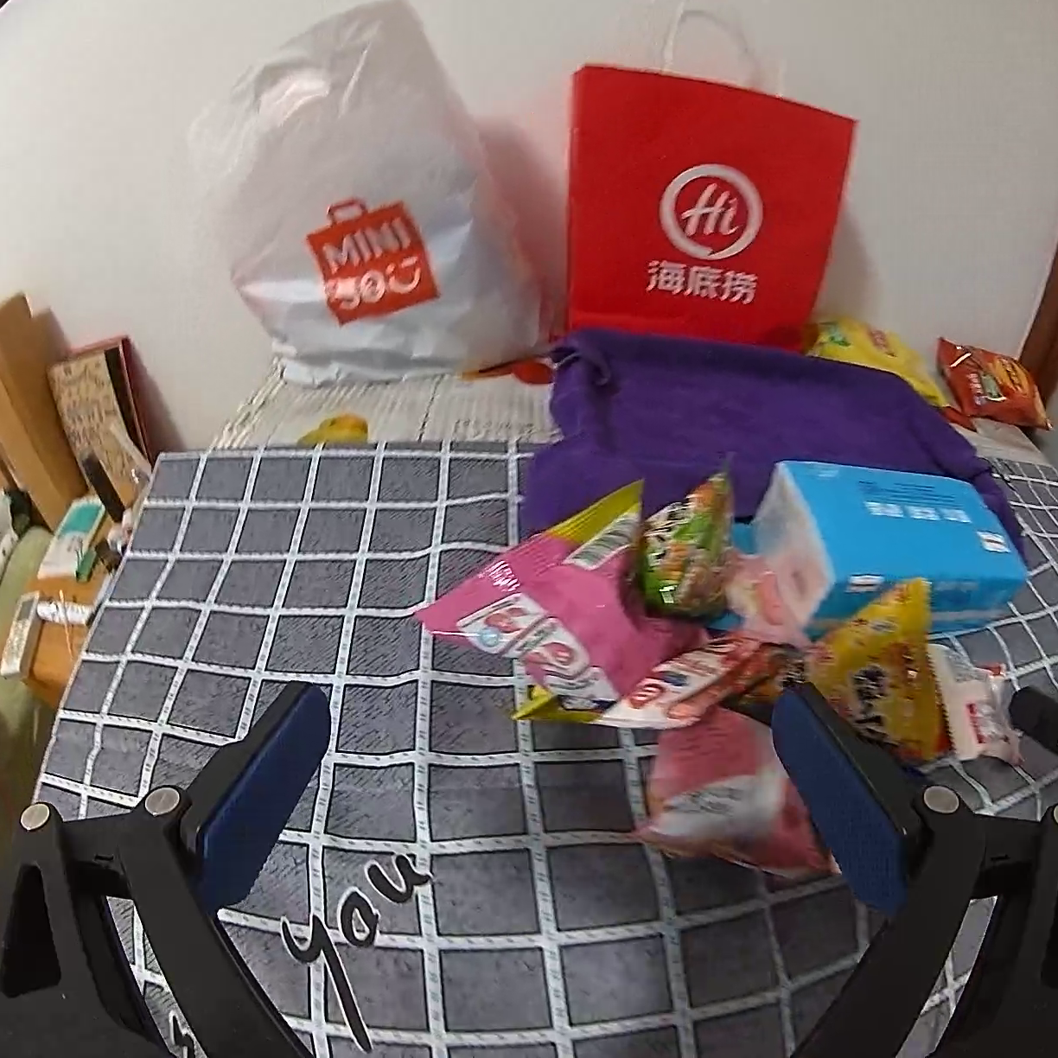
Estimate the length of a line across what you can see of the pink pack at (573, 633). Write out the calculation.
Physical span ≈ 6.9 cm
Opposite edges: (523, 542), (612, 702)
Span in the image = √((612 − 523)² + (702 − 542)²) = 183 px
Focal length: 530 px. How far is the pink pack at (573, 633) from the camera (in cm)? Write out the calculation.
Depth = focal length × physical span ÷ span in the image = 530 × 6.9 ÷ 183 = 20.0 cm
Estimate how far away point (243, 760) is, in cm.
7.2
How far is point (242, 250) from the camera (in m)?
0.329
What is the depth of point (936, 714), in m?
0.161
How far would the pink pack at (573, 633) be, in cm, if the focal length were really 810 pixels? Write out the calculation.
Depth = focal length × physical span ÷ span in the image = 810 × 6.9 ÷ 183 = 30.5 cm
